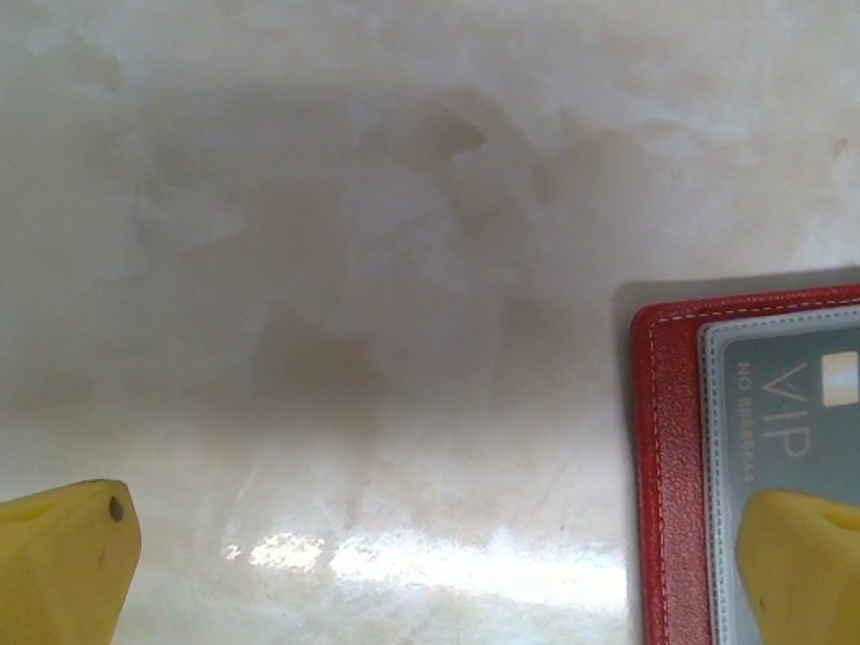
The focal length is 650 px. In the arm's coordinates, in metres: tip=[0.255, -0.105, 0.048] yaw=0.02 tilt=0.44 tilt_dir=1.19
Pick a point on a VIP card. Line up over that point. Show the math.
VIP card: at (839, 408)
Where the gripper would land: (403, 440)
Offset right in the picture ~ 0.089 m
Offset up in the picture ~ 0.005 m
Picture right, in the arm's axes = (cos(yaw), sin(yaw)) = (cos(0.02), sin(0.02)) = (1.000, 0.020)
Picture up, in the arm's axes = (-sin(yaw), cos(yaw)) = (-0.020, 1.000)
Move = offset right * picture right + offset up * picture up = 0.089 * (1.000, 0.020) + 0.005 * (-0.020, 1.000) = (0.089, 0.007) m
New position = tip + move = (0.255, -0.105) + (0.089, 0.007) = (0.344, -0.098) m
Distance to move = sqrt(0.089**2 + 0.007**2) = 0.089 m
Already lined up (within 0.02 m)? 0.089 >= 0.02, so no
